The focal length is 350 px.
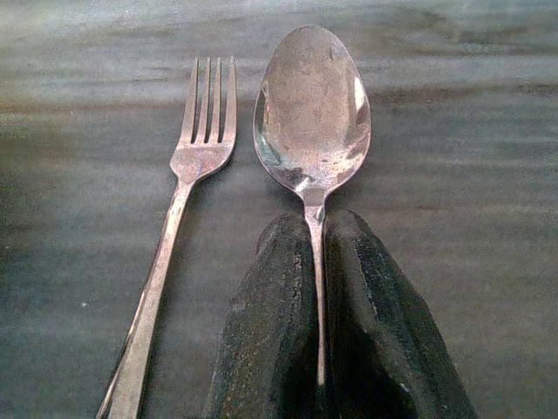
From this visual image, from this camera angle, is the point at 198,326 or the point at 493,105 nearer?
the point at 198,326

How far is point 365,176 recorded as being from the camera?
117 mm

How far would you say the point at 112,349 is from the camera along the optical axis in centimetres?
8.9

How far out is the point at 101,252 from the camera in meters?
0.109

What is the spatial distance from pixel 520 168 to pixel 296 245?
0.084m

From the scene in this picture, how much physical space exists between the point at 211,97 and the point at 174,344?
10.5 centimetres

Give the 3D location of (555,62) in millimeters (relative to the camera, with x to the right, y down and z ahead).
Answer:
(115, -59, 146)

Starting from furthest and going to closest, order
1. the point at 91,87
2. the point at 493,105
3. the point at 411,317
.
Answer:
the point at 91,87, the point at 493,105, the point at 411,317

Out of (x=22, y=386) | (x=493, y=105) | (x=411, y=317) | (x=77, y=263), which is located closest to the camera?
(x=411, y=317)

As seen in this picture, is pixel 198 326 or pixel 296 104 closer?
pixel 198 326

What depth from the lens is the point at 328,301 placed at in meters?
0.082

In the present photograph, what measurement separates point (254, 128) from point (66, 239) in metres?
0.072

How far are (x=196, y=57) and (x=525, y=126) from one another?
0.149 metres

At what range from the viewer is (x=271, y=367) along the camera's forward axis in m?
0.055

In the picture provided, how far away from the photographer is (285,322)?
0.061 metres

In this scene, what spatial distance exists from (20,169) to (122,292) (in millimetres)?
79

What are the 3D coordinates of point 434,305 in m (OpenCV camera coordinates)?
(0.039, 0.026, 0.088)

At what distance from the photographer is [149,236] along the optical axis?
0.110m

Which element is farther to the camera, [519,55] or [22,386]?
[519,55]

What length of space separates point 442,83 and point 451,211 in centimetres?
6.7

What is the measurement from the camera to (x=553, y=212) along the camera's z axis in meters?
0.103

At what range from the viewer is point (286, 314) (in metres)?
0.062

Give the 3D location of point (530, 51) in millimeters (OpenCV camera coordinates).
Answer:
(110, -66, 152)
